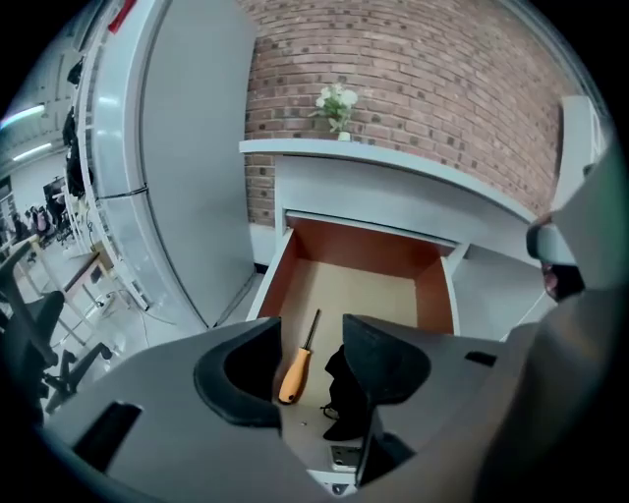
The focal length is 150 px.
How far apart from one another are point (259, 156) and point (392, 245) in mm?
766

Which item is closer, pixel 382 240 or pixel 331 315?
pixel 382 240

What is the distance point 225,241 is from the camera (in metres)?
0.64

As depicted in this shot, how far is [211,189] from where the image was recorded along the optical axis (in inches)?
19.30

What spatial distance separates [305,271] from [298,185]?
0.18 metres

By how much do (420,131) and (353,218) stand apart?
0.70 meters

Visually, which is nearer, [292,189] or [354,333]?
[354,333]

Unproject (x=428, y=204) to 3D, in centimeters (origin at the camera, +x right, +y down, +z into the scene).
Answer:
(16.2, -6.1, 17.4)

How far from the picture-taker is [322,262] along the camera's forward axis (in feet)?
1.10

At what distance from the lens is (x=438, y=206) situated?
17.1cm

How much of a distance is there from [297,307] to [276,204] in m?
0.19

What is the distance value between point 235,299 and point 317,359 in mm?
748

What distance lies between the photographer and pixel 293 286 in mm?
298

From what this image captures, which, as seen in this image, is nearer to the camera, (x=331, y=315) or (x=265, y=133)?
(x=331, y=315)

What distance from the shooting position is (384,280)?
307 millimetres

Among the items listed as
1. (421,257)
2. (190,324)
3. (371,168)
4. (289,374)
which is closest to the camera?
(371,168)

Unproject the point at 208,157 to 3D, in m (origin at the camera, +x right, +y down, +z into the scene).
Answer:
(-0.386, -0.335, 0.429)

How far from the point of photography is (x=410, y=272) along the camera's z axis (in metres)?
0.29

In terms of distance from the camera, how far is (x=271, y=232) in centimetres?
87.1

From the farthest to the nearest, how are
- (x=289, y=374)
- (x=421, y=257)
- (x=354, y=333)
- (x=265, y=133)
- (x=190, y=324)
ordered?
(x=265, y=133) → (x=190, y=324) → (x=421, y=257) → (x=289, y=374) → (x=354, y=333)

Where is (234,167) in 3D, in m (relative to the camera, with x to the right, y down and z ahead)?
(-0.365, -0.374, 0.588)

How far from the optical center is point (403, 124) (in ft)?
1.59

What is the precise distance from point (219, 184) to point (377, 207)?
61.7cm
